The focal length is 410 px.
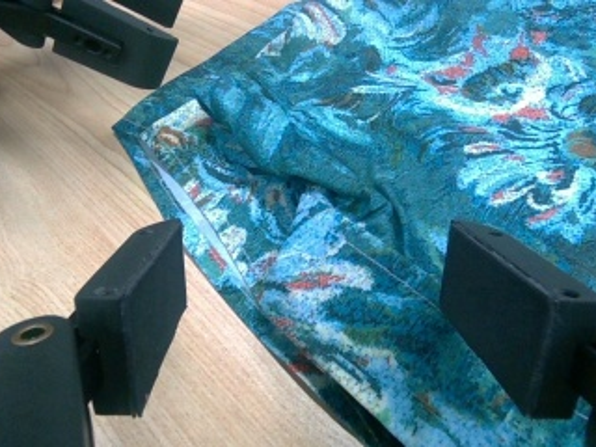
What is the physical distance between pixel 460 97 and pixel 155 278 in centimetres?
15.8

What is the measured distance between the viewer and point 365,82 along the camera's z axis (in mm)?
189

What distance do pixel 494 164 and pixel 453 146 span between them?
0.02 m

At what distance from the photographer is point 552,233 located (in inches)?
5.33

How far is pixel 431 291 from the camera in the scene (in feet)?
0.36

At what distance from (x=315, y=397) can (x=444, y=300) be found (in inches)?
1.77

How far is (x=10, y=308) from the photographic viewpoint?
0.449 feet

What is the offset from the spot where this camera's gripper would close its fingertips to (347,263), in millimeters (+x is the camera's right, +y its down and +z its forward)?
(11, 5, 5)

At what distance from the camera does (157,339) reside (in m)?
0.08

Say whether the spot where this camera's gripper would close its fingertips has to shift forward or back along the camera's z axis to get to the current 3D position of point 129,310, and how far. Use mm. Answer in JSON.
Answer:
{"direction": "back", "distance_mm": 47}

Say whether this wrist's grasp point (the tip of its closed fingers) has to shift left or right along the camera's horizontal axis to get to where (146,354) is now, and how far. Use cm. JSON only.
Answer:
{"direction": "left", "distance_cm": 3.1}

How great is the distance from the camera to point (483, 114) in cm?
17.4

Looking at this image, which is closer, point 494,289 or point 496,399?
point 494,289

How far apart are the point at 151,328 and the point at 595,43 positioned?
8.67 inches

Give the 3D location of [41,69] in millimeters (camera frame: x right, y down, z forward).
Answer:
(-149, -89, 226)

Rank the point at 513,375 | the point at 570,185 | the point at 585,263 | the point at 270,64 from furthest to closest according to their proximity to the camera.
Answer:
the point at 270,64 > the point at 570,185 > the point at 585,263 > the point at 513,375

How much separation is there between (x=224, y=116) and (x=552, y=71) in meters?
0.15

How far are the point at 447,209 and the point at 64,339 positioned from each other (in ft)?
0.41

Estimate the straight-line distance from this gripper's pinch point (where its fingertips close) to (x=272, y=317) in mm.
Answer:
25

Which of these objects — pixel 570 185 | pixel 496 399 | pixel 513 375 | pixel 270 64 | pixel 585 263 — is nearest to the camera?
pixel 513 375

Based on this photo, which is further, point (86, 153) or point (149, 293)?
point (86, 153)

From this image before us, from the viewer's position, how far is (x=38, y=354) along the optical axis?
56 mm

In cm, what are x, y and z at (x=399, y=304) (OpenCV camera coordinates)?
(2.7, 2.2, 11.1)

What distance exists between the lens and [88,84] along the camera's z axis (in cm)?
21.4

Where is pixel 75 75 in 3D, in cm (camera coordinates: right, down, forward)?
(-12.5, -8.3, 22.0)

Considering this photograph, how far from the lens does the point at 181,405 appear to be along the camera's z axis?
0.12 meters
